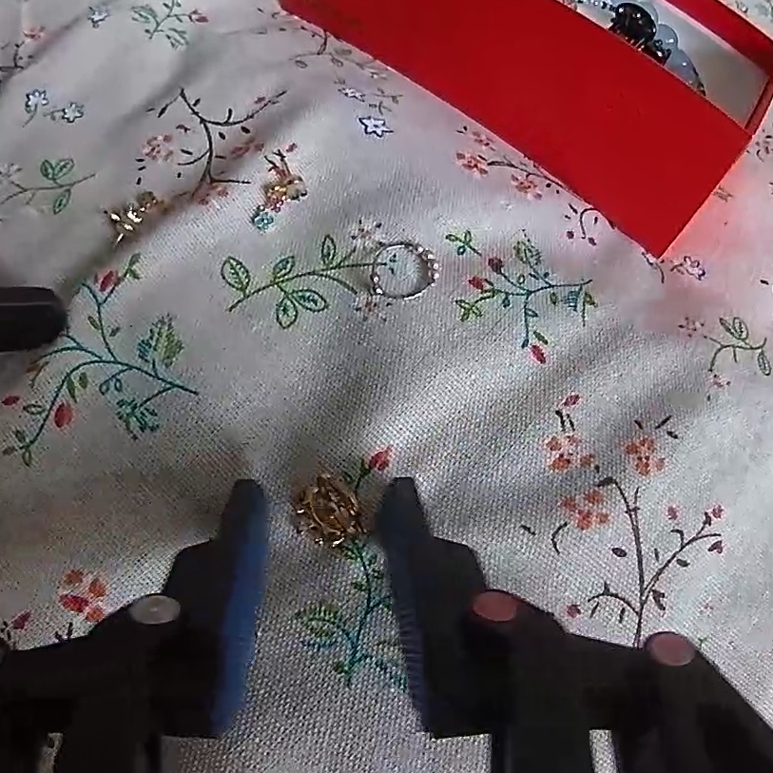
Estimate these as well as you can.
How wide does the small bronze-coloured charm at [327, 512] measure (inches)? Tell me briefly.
About 0.6 inches, judging by the image.

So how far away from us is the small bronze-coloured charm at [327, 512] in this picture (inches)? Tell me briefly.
Depth: 4.8 inches.

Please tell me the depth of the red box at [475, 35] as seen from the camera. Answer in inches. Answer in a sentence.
I'd estimate 6.4 inches.

